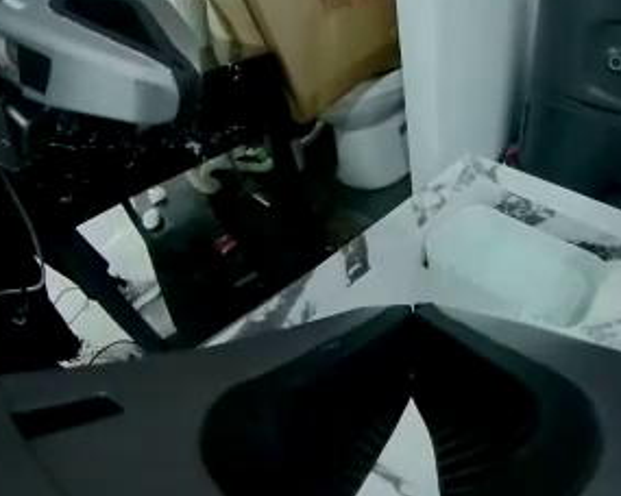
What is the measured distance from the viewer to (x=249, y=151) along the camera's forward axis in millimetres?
1157

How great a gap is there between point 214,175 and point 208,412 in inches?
45.59

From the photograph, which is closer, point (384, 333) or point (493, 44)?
point (384, 333)

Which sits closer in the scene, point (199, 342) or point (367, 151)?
point (199, 342)

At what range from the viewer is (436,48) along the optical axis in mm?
460

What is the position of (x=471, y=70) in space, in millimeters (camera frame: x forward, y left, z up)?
(534, -311, 347)

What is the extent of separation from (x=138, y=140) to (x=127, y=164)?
0.138 ft

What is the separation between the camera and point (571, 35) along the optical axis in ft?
0.99

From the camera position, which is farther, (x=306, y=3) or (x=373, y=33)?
(x=373, y=33)

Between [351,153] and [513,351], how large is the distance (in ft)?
3.21

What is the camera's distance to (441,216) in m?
0.24

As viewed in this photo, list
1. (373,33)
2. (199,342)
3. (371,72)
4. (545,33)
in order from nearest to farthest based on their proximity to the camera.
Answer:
(545,33), (373,33), (371,72), (199,342)

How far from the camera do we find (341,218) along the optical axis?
101.6 cm

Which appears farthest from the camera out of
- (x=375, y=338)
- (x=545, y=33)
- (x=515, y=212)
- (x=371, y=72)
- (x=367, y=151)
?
(x=367, y=151)

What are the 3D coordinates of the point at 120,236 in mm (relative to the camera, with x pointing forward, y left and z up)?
(1685, 948, 19)

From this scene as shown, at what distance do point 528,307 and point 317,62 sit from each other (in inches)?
22.72

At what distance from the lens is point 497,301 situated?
21.6cm

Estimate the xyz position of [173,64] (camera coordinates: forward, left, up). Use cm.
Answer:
(12.0, 5.8, 6.8)

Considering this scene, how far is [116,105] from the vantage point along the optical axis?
0.12 m

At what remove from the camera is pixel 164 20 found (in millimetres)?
134

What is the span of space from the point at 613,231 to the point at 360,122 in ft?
2.64

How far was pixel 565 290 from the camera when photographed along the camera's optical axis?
0.647ft

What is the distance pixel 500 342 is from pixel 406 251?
0.512ft
